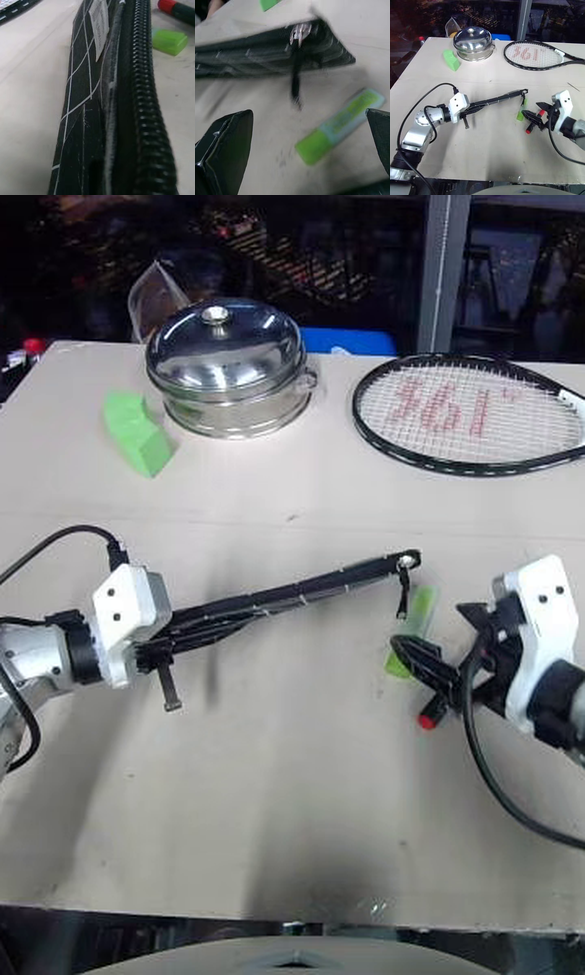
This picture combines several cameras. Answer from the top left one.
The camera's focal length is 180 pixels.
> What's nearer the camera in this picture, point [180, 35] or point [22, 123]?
point [22, 123]
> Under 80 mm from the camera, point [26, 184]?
no
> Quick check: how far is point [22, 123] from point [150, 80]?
~139 mm
